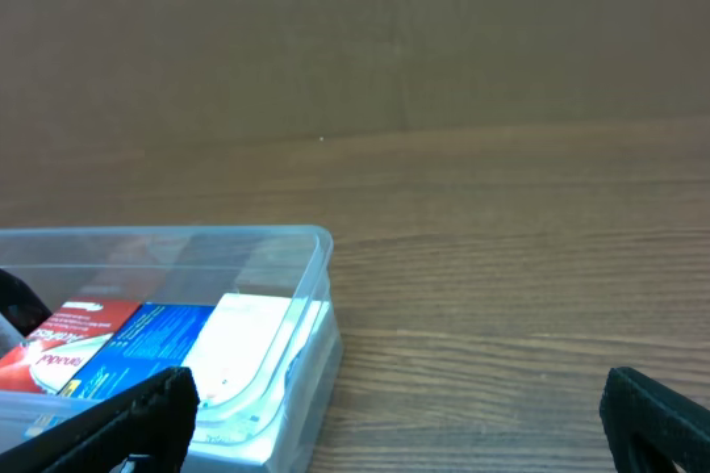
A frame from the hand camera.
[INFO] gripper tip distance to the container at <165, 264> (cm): 27.3
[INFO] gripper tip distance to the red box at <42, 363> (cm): 32.3
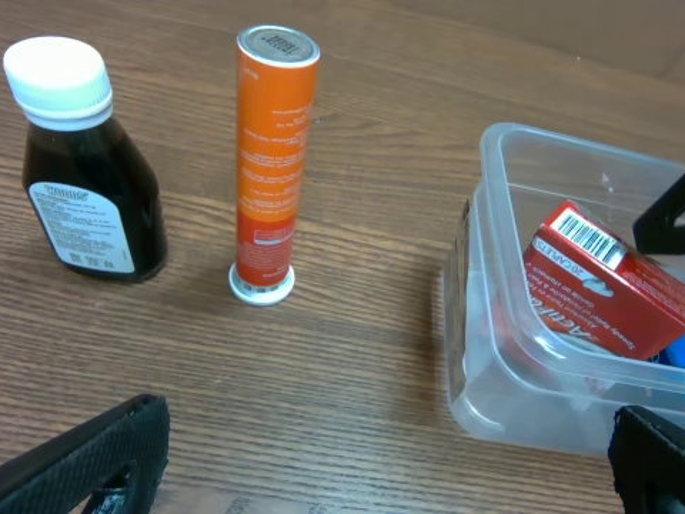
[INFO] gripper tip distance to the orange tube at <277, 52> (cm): 12.0
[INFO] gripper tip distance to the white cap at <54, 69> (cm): 16.2
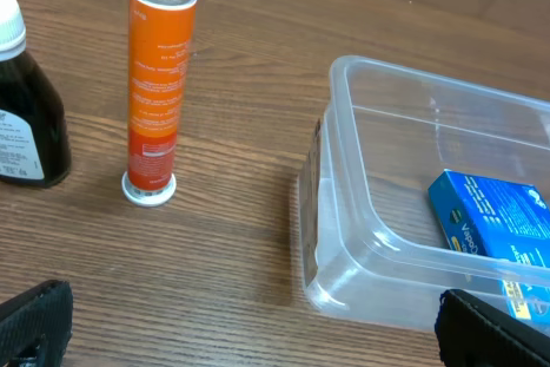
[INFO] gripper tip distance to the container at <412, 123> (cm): 20.5
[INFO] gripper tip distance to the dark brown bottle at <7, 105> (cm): 15.9
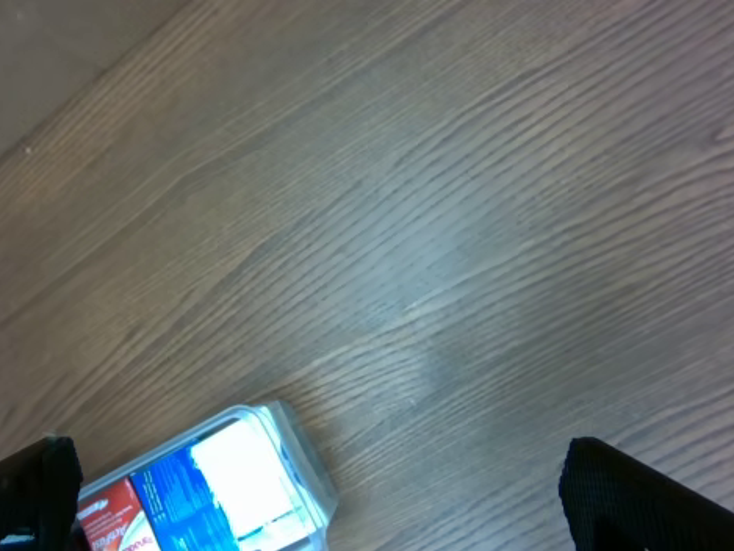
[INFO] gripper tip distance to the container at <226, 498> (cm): 37.9
